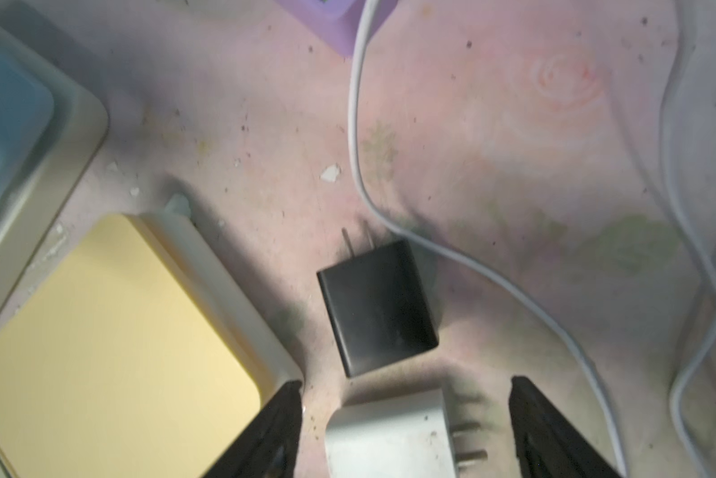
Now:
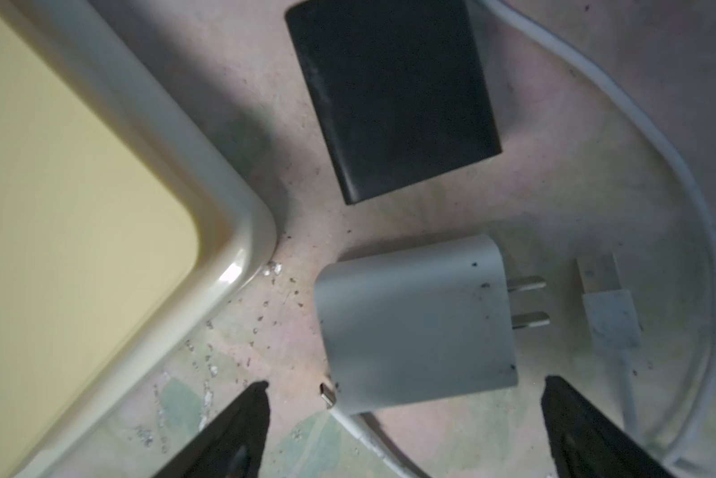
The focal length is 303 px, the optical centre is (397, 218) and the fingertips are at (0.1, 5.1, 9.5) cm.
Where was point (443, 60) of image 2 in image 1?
[401, 296]
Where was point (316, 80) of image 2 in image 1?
[331, 308]
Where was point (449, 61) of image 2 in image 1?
[404, 297]
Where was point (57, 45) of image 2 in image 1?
[193, 282]
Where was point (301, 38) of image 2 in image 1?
[325, 286]
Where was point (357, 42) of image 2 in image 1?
[354, 288]
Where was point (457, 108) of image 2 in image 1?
[409, 322]
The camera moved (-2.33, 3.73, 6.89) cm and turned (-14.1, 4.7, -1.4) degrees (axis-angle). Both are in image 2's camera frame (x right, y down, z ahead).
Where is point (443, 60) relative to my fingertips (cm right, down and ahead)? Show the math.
Same point in image 1: (401, 296)
Lens distortion: small, but non-square pixels can throw off triangulation
Estimated depth ~ 8.1 cm
Right of the camera ~ 1.2 cm
Down from the camera ~ -3.9 cm
Offset = (right, down, depth) - fingertips = (1.2, -3.9, 8.1) - (0.1, 5.1, 9.5) = (1.1, -9.0, -1.4) cm
Between the fingers? no
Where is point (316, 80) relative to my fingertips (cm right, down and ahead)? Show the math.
Same point in image 1: (331, 308)
Lens distortion: small, but non-square pixels can throw off triangulation
Estimated depth ~ 8.3 cm
Right of the camera ~ -2.2 cm
Down from the camera ~ -3.5 cm
Offset = (right, down, depth) - fingertips = (-2.2, -3.5, 8.3) - (0.1, 5.1, 9.5) = (-2.3, -8.6, -1.2) cm
Between the fingers? no
